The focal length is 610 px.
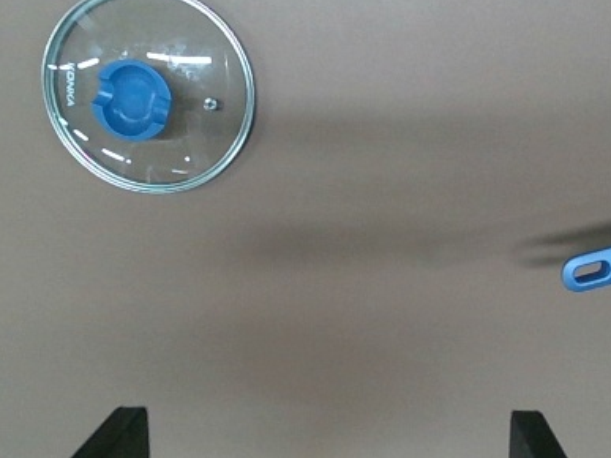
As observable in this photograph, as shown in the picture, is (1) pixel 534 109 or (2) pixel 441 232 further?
(2) pixel 441 232

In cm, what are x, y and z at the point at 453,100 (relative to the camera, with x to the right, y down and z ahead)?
(12.4, -10.8, 49.8)

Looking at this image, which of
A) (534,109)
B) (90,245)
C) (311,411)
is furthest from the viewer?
(311,411)

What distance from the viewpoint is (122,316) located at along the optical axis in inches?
23.24

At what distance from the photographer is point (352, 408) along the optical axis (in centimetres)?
61.1

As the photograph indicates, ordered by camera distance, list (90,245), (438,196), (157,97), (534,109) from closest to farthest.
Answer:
(157,97)
(534,109)
(438,196)
(90,245)

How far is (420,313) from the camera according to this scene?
22.43 inches

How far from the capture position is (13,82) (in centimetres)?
52.0

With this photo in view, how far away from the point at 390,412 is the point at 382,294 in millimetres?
130

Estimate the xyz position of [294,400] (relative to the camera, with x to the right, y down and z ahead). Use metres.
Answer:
(-0.009, 0.166, 0.611)

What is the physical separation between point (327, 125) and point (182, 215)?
5.95 inches

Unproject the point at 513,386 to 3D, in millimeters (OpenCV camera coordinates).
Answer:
(205, 154, 591)

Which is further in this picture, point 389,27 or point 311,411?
point 311,411

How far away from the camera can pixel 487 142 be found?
0.509m

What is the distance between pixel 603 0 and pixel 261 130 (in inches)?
11.84

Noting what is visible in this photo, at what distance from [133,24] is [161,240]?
18.6 centimetres

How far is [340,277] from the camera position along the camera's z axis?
1.844ft

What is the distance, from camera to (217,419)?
2.049 feet

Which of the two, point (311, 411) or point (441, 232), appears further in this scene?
point (311, 411)

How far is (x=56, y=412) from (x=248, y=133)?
0.342 m

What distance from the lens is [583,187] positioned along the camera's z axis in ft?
1.693

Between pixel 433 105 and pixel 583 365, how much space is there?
0.298 metres

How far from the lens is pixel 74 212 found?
21.91 inches
